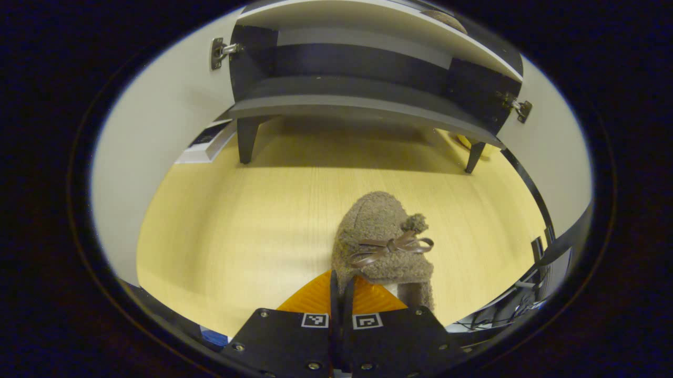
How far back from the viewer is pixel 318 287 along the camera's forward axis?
0.098 m

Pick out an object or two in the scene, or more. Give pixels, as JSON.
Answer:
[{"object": "pale wooden floor", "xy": [236, 220]}, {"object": "shoe cabinet", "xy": [368, 100]}, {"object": "fuzzy brown slipper", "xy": [384, 236]}]

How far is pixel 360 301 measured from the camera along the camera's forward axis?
7.8 cm

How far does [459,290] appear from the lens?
0.135m

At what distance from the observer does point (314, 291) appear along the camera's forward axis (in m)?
0.092

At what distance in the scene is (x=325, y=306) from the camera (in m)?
0.074

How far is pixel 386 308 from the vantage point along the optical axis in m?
0.069
